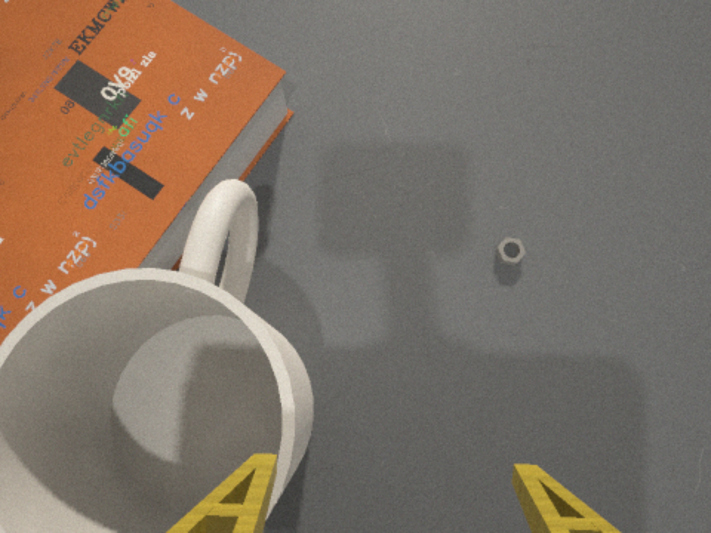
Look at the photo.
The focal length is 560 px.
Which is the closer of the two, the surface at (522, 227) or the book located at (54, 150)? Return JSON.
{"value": "book located at (54, 150)"}
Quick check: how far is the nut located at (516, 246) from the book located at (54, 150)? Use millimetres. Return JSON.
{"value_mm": 174}
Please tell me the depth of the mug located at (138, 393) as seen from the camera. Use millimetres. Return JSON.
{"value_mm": 208}
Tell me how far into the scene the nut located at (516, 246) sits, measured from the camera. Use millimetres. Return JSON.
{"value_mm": 223}
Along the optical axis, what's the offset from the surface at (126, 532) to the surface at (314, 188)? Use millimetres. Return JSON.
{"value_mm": 64}
